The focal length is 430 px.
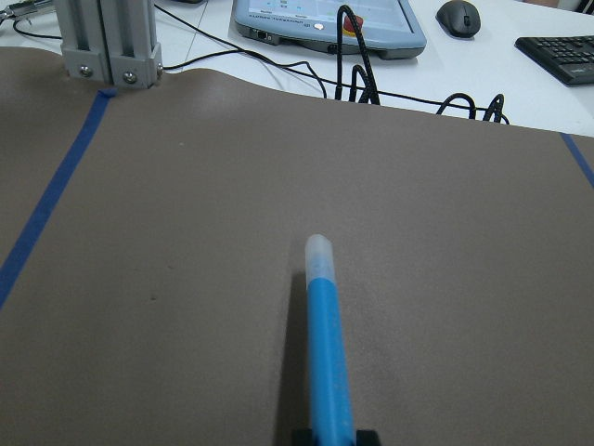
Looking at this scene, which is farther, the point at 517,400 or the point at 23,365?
the point at 517,400

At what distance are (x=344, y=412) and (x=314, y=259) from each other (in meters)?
0.09

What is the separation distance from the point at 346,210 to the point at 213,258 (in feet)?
0.32

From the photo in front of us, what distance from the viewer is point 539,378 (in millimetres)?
227

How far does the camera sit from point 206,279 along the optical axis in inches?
9.26

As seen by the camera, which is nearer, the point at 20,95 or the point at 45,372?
the point at 45,372

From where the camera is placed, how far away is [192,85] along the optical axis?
354mm

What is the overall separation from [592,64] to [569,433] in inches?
29.90

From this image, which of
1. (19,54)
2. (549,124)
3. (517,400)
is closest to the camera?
(517,400)

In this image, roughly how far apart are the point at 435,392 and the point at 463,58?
656mm

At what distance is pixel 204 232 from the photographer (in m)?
0.26

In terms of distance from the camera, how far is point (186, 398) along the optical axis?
0.627ft

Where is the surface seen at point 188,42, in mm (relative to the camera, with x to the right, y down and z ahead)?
(-156, -258, 616)

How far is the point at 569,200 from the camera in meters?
0.34

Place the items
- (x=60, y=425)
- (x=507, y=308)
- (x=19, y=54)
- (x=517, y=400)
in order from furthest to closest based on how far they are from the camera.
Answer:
(x=19, y=54) → (x=507, y=308) → (x=517, y=400) → (x=60, y=425)

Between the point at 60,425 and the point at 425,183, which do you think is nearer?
the point at 60,425

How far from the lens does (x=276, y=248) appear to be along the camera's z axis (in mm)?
258

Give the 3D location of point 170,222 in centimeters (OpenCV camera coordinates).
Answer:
(-7.7, 0.1, 25.9)

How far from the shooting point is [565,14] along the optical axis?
0.96 meters

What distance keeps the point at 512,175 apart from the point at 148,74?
300 millimetres

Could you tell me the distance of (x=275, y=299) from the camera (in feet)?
0.77

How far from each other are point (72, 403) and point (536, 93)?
0.74 metres

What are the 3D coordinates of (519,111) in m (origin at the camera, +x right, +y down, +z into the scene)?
(0.328, -0.163, 0.631)
